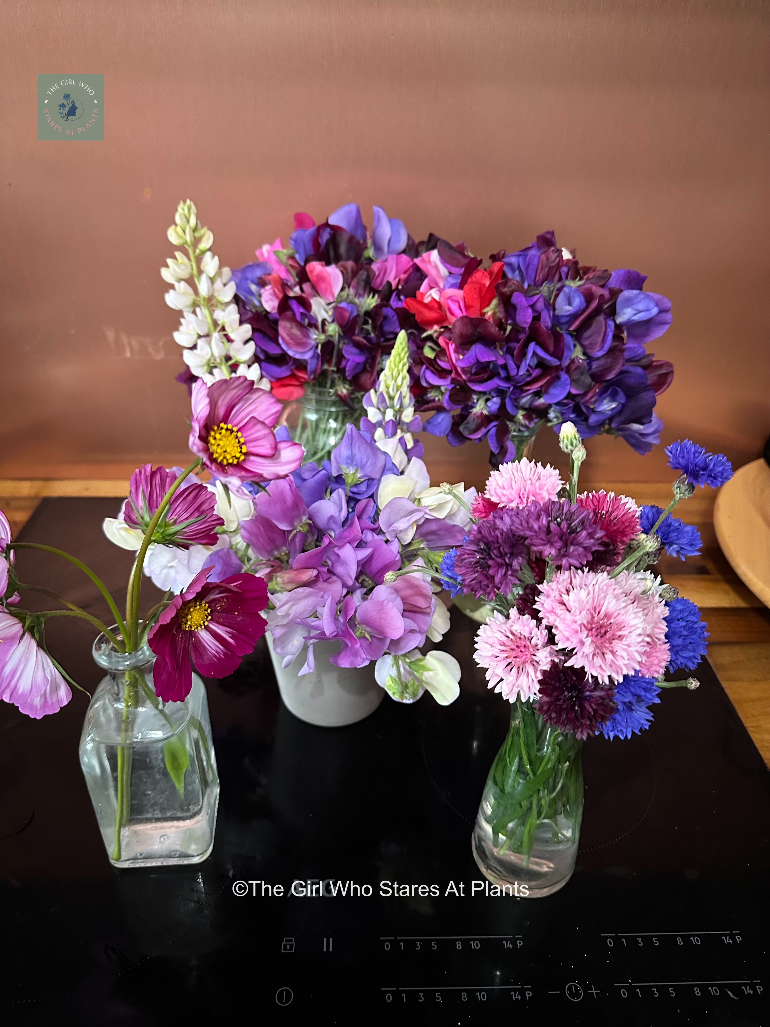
- how big is the magenta cosmos flower seen at <206, 631> lengthwise
In inches, please.
- Estimated 2.5 in.
- Does a 1 in opening suffice to grasp the white ceramic vase across its width? Answer yes or no.
- no
- I'd like the distance from the camera to the white ceramic vase. In inches, please.
- Somewhere near 23.4 in.
- Estimate, in the real 3D scene, the distance from the magenta cosmos flower seen at <206, 631> to the white ceramic vase seen at <327, 688>. In inches, please.
- About 6.8 in apart.
